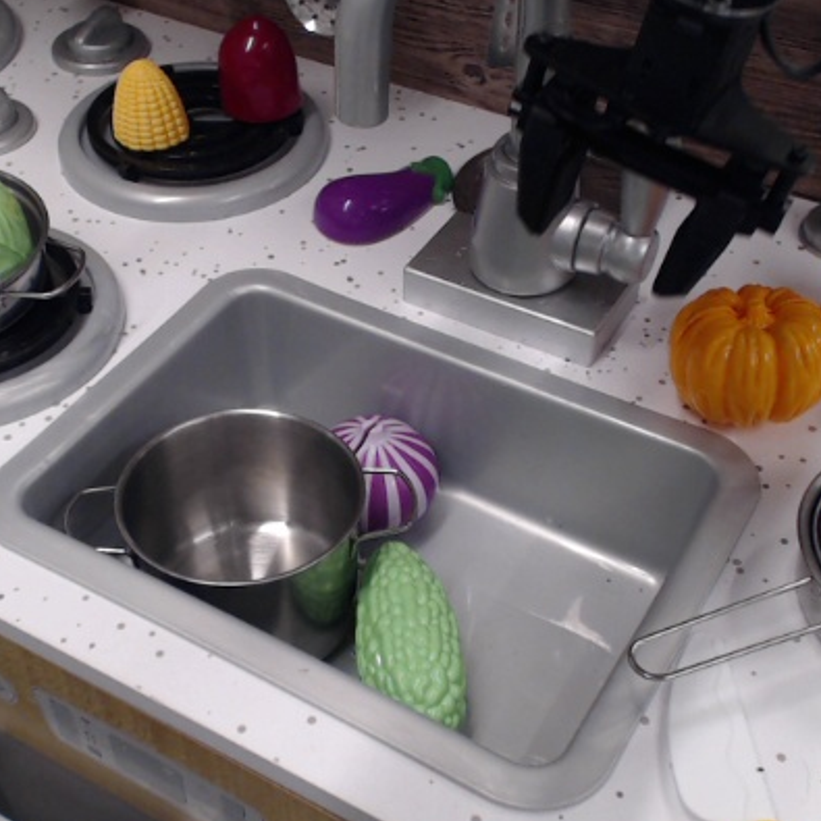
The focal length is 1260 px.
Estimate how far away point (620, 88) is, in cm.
41.3
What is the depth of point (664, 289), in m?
0.452
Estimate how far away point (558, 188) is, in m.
0.465
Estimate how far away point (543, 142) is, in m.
0.437
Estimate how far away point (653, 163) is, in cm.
43.0
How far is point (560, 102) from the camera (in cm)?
43.2
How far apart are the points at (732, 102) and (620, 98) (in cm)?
4.0
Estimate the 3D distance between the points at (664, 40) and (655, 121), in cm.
2.7
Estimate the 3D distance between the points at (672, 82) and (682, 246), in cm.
5.9
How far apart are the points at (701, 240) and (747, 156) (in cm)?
3.3
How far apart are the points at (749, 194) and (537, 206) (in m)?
0.077
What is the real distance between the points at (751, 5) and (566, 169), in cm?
10.0
